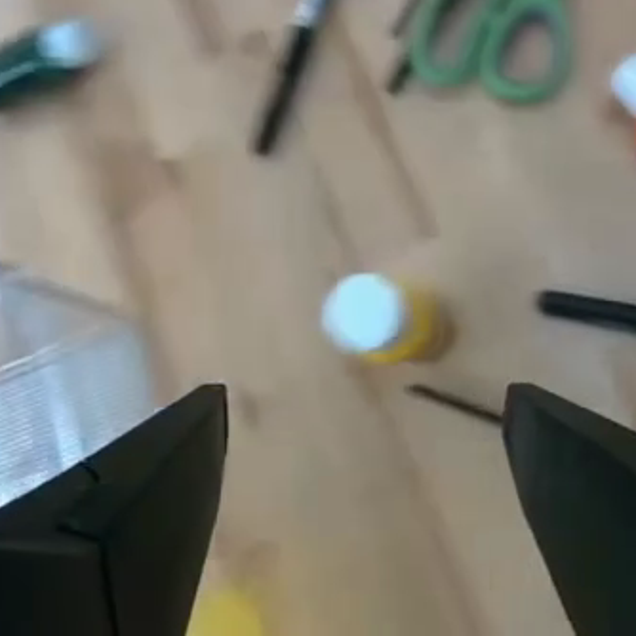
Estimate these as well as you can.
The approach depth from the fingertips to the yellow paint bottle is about 9.5 centimeters.
